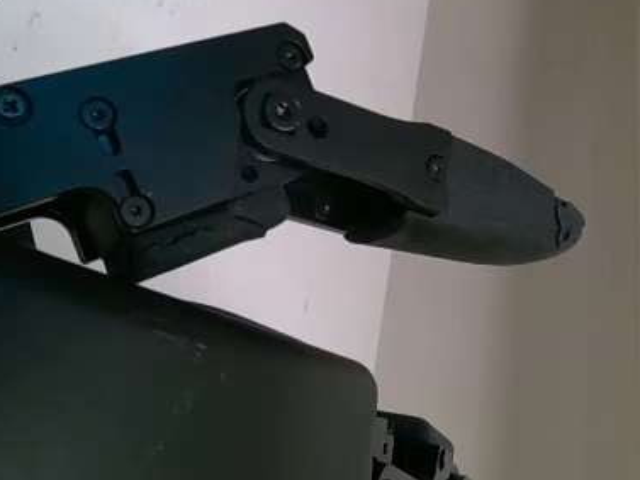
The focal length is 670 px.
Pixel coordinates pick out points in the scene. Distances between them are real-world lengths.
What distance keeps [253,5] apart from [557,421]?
1.335 feet

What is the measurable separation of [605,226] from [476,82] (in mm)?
199

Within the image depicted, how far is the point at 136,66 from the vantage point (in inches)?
3.26

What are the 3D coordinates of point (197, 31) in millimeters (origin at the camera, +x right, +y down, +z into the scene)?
(-63, -108, 338)

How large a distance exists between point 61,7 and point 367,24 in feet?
1.144

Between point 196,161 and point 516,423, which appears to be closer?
point 196,161

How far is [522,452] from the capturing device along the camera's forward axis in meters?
0.556

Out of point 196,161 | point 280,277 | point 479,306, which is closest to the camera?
point 196,161

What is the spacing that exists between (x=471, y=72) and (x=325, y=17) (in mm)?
256

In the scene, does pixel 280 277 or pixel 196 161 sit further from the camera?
pixel 280 277

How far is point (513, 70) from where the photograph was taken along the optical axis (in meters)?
0.669

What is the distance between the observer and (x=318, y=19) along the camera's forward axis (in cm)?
47.1

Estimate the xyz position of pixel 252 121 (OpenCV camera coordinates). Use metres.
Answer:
(-0.009, -0.016, 0.089)

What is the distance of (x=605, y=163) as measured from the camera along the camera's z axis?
0.606 meters

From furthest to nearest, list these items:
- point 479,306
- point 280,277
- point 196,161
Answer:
1. point 479,306
2. point 280,277
3. point 196,161

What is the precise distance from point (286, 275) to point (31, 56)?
0.783 ft

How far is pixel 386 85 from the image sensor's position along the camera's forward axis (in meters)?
0.610

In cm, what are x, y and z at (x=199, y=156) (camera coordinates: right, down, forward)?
(-1.6, -1.1, 8.7)

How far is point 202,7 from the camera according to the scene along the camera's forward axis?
340mm

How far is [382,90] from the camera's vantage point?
0.606 m

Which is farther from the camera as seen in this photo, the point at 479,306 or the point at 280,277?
the point at 479,306

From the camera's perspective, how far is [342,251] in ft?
1.746

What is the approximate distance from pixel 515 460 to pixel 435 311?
0.463 ft
